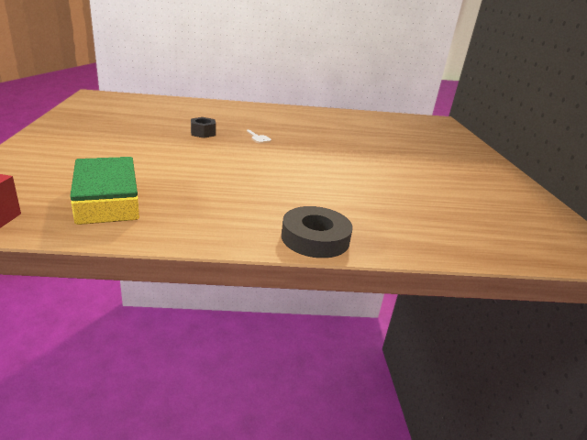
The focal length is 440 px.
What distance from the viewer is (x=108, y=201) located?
1.401 feet

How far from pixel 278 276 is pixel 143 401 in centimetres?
80.7

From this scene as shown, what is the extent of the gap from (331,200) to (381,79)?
601mm

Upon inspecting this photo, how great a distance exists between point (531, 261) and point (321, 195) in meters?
0.235

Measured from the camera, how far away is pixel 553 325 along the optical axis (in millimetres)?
608

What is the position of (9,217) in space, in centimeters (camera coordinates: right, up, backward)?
(-27.9, 0.2, -42.0)

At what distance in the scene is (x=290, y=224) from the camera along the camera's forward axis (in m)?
0.438

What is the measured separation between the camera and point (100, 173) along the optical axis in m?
0.460

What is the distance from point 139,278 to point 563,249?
0.443 meters

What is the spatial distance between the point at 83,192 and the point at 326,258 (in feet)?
0.806

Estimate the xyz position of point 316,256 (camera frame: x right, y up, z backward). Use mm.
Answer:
(22, -35, -425)

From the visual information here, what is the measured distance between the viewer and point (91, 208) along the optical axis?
0.424m

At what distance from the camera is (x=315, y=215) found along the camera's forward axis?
461mm

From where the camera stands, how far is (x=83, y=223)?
1.406 ft

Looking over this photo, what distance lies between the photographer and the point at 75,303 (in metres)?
1.295

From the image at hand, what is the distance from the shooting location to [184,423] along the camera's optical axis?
1003mm

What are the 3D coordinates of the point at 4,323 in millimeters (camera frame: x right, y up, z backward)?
(-812, -290, -1195)

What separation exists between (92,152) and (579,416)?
704mm
